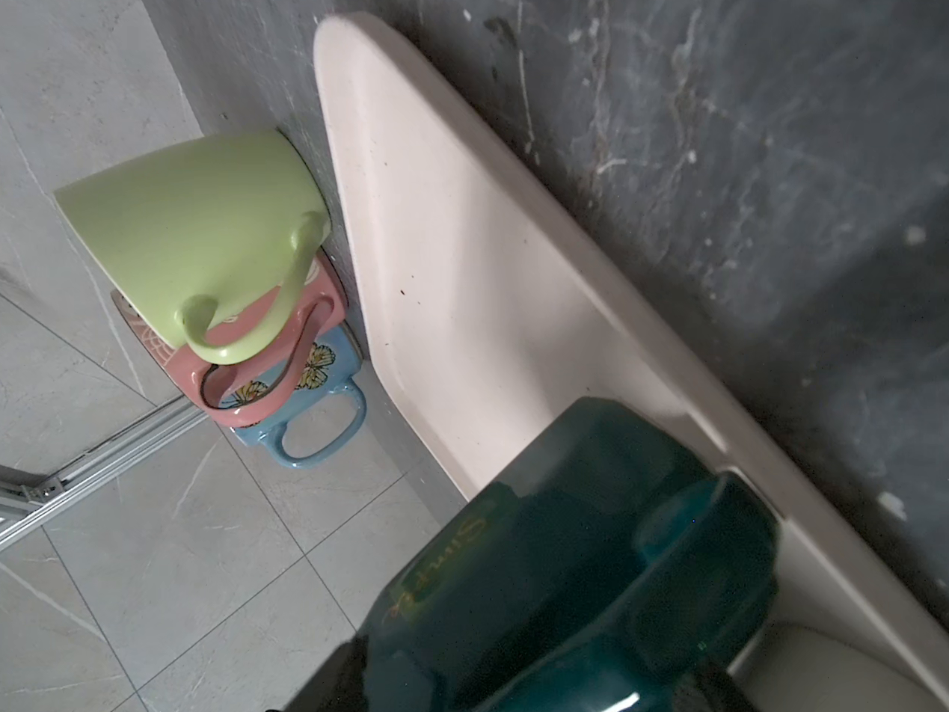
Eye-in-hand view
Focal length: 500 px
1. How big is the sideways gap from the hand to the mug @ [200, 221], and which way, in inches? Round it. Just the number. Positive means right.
-6
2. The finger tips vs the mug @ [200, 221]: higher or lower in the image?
lower
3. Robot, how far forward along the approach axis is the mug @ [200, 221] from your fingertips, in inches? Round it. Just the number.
7
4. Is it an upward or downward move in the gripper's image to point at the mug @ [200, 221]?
up
